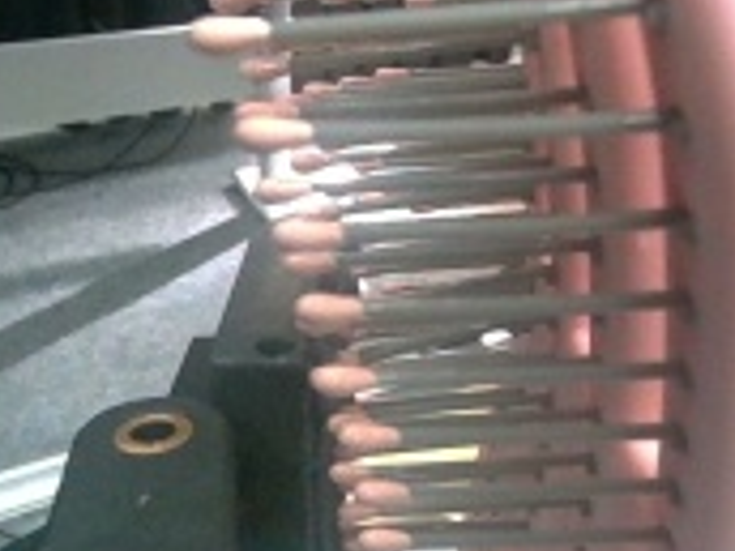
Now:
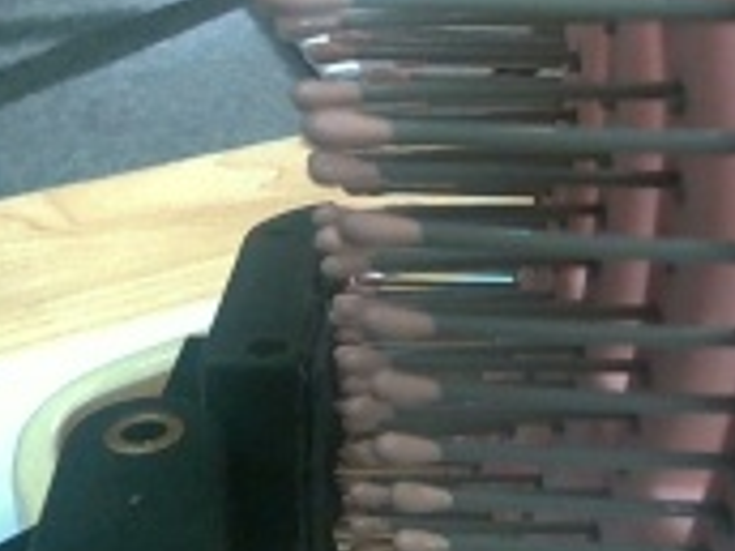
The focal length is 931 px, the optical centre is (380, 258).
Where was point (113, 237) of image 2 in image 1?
hidden
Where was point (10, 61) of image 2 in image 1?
[44, 306]
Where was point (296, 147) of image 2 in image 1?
hidden
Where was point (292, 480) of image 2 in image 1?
moved
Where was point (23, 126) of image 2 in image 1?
[59, 367]
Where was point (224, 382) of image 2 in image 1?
on the gripper
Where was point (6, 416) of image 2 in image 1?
out of view
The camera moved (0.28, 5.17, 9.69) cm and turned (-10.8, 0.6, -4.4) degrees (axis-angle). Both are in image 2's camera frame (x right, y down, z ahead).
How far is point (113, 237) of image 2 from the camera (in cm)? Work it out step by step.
Same point in image 1: hidden, so can't triangulate
Depth by eye ≈ 34.6 cm
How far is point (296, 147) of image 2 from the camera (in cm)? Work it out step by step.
Same point in image 1: hidden, so can't triangulate
Depth by eye ≈ 40.7 cm
